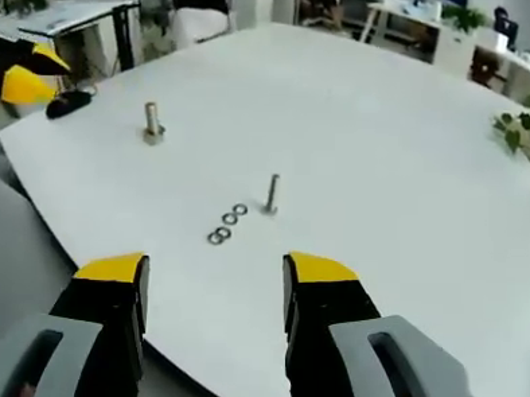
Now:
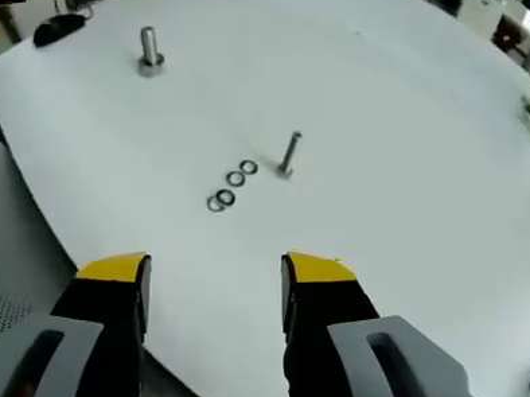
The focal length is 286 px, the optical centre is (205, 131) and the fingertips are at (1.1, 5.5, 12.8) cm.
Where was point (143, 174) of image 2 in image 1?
[152, 219]
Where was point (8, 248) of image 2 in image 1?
[35, 281]
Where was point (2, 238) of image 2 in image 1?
[29, 273]
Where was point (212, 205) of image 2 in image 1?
[212, 239]
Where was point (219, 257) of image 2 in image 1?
[221, 279]
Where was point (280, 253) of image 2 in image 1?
[281, 255]
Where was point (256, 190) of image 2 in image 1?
[247, 226]
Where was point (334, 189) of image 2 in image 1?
[314, 219]
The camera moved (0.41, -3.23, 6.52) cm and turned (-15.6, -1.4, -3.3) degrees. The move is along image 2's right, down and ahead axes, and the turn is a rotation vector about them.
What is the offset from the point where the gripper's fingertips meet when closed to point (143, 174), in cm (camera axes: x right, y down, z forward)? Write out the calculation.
Same point in image 1: (152, 219)
Lens distortion: too large to triangulate
Depth ≈ 28.1 cm
Right of the camera ≈ -6.3 cm
Down from the camera ≈ 4.3 cm
From the fingertips = (right, down, depth) - fingertips = (-6.3, 4.3, 28.1) - (1.1, 5.5, 12.8) = (-7.4, -1.2, 15.3) cm
Would closing now pinch that exact spot? no
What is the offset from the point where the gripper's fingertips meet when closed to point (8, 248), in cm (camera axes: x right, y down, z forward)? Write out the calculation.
Same point in image 1: (35, 281)
Lens distortion: too large to triangulate
Depth ≈ 21.1 cm
Right of the camera ≈ -19.1 cm
Down from the camera ≈ 11.3 cm
From the fingertips = (right, down, depth) - fingertips = (-19.1, 11.3, 21.1) - (1.1, 5.5, 12.8) = (-20.2, 5.8, 8.3) cm
Would closing now pinch that exact spot? no
